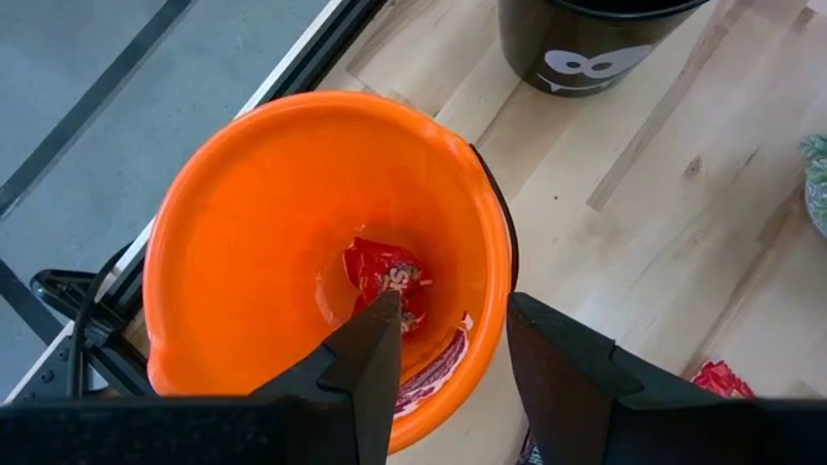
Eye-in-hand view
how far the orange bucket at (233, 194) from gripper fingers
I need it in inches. 6.4 inches
